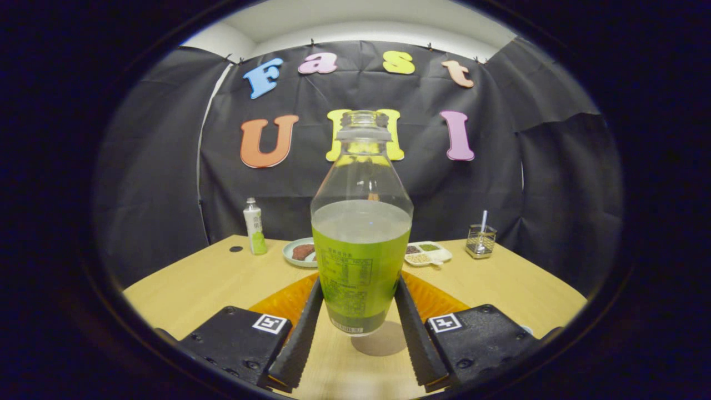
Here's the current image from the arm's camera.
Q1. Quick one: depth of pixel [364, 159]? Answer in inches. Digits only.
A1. 3.9

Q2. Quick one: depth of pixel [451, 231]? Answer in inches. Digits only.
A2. 30.0

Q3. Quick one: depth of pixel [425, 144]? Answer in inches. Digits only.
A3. 28.6

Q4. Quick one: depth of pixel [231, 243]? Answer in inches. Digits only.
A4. 21.0

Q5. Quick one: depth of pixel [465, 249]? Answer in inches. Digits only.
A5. 20.7

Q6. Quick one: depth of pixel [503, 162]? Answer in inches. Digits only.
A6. 27.8

